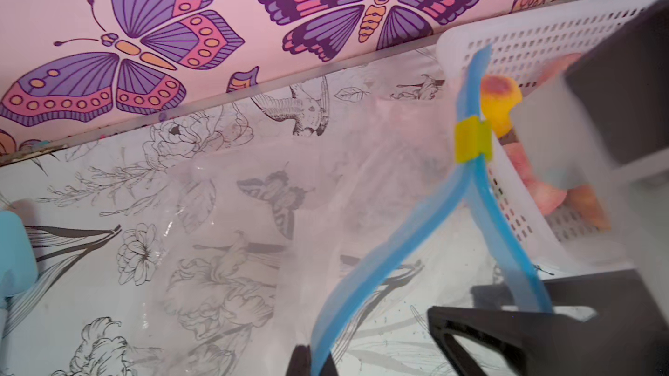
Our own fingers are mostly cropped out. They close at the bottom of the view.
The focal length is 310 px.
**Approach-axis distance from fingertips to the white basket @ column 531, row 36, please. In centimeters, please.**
32.1cm

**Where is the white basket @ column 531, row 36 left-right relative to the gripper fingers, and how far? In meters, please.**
0.245m right

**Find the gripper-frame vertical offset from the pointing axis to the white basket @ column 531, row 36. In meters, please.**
0.071m up

